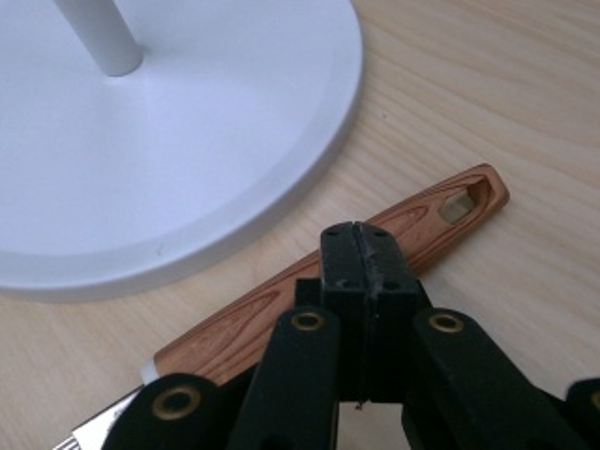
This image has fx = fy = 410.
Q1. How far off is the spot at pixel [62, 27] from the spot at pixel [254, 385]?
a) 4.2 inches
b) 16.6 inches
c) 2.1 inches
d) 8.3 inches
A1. d) 8.3 inches

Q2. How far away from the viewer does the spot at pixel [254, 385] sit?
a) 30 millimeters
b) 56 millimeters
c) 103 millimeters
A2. b) 56 millimeters

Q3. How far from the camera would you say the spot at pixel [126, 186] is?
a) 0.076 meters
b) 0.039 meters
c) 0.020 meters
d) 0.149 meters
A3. d) 0.149 meters

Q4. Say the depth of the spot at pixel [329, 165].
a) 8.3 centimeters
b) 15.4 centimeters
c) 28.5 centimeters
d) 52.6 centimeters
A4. b) 15.4 centimeters

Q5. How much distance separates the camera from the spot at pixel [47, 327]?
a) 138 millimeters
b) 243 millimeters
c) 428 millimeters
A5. a) 138 millimeters

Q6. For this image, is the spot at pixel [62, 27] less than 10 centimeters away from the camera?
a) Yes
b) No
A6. b) No

